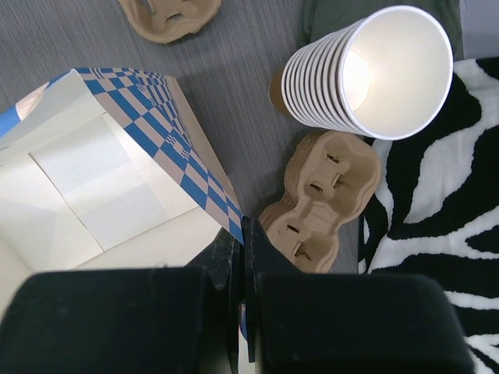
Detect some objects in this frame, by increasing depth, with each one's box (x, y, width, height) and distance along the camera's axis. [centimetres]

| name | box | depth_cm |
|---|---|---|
| white paper cup | [338, 5, 115, 135] | 22.9 |
| zebra print cloth | [359, 58, 140, 315] | 37.7 |
| brown cardboard cup carrier | [260, 131, 120, 142] | 41.5 |

